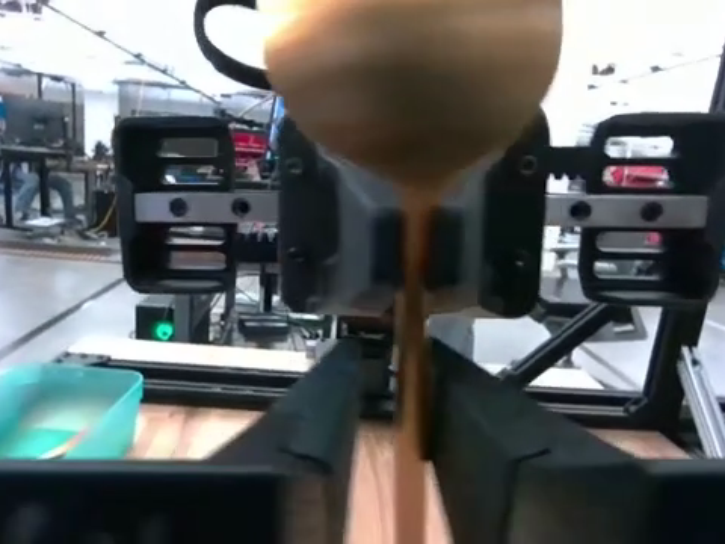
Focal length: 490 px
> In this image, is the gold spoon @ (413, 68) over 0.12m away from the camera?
no
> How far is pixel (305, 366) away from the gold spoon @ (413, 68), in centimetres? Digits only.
60.2
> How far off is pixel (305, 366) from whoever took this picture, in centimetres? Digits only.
64.6
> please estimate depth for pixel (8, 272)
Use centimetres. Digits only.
379.0
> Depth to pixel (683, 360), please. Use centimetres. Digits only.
57.6
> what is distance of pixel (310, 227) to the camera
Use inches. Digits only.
5.4
